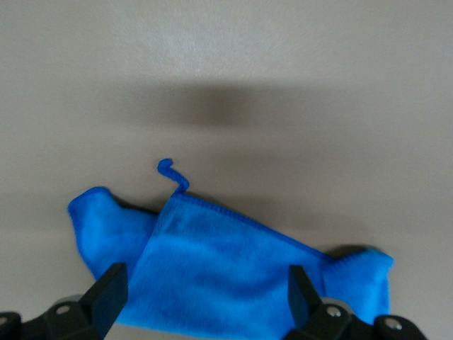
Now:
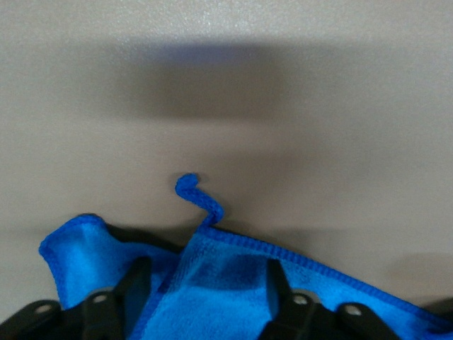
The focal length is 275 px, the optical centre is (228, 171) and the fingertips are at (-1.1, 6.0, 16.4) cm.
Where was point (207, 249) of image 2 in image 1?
[177, 206]
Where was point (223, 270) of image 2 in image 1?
[188, 222]
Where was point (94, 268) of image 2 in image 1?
[103, 222]
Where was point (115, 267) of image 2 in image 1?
[117, 221]
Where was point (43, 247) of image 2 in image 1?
[69, 207]
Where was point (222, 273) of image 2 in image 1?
[188, 224]
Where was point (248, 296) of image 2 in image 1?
[205, 242]
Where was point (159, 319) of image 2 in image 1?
[146, 261]
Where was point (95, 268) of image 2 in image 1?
[104, 222]
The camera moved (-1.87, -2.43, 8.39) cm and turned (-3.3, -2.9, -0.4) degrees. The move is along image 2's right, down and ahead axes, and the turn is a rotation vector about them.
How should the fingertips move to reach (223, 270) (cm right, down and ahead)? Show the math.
In image 1: (188, 222)
Lens distortion: small
With the camera's turn undone = (188, 222) rotated by (3.3, 2.9, 0.4) degrees = (202, 205)
Parallax in y = 205 - 270 = -65 px
Pixels from centre = 205 - 171 = 34 px
Depth = (focal length * move down - pixels from centre * move ahead) / parallax = (275 * (-2.43) - 34 * 8.39) / (-65) = (-668.25 - 285.26) / (-65) = -953.51 / (-65) = 14.7 cm
Right of the camera = (x - centre x) * depth / focal length = (223 - 228) * 14.7 / 275 = -0.3 cm
Down from the camera = (y - centre y) * depth / focal length = (270 - 171) * 14.7 / 275 = 5.3 cm
From the fingertips = (right, down, depth) - fingertips = (-0.3, 5.3, 14.7) - (-1.1, 6.0, 16.4) = (0.8, -0.7, -1.7) cm
If I closed now, would that point be between the fingertips? yes
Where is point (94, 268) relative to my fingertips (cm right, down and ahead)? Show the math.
In image 1: (103, 222)
Lens distortion: small
With the camera's turn undone = (103, 222) rotated by (3.3, 2.9, 0.4) degrees = (120, 204)
Parallax in y = 204 - 268 = -64 px
Pixels from centre = 204 - 171 = 33 px
Depth = (focal length * move down - pixels from centre * move ahead) / parallax = (275 * (-2.43) - 33 * 8.39) / (-64) = (-668.25 - 276.87) / (-64) = -945.12 / (-64) = 14.8 cm
Right of the camera = (x - centre x) * depth / focal length = (94 - 228) * 14.8 / 275 = -7.2 cm
Down from the camera = (y - centre y) * depth / focal length = (268 - 171) * 14.8 / 275 = 5.2 cm
From the fingertips = (right, down, depth) - fingertips = (-7.2, 5.2, 14.8) - (-1.1, 6.0, 16.4) = (-6.1, -0.8, -1.6) cm
If I closed now, would that point be between the fingertips? no
